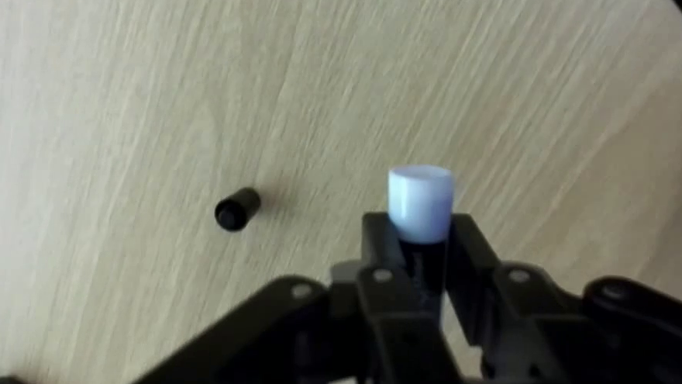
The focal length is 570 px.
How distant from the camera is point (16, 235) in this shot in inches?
14.05

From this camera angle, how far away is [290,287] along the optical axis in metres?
0.12

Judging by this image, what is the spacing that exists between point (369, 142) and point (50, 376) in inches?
11.42

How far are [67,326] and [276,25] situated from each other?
251 mm

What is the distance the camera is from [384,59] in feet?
0.88

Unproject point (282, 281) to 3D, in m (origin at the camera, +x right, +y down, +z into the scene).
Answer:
(-0.013, 0.019, 0.122)

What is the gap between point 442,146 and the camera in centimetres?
27.5

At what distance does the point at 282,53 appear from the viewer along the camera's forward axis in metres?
0.28

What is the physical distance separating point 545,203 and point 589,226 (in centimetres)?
2.2

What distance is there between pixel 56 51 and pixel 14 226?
0.12 meters

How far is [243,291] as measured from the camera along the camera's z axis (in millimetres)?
331

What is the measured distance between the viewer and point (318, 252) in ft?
1.02

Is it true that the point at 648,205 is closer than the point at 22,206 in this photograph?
Yes

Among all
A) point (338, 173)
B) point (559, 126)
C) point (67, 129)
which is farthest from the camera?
point (67, 129)

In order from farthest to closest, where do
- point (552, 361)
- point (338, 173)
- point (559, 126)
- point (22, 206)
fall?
point (22, 206)
point (338, 173)
point (559, 126)
point (552, 361)

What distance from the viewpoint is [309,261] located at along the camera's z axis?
31.5 cm

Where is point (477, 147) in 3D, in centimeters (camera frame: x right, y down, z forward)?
(6.4, -2.1, 27.2)

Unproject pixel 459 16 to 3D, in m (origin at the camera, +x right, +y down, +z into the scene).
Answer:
(0.052, -0.078, 0.254)

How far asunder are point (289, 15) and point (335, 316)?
0.19 metres

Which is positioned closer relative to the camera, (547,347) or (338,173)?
(547,347)

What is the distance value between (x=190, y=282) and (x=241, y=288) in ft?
0.11

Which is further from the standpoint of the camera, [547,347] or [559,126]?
[559,126]

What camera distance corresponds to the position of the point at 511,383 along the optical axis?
3.84 inches
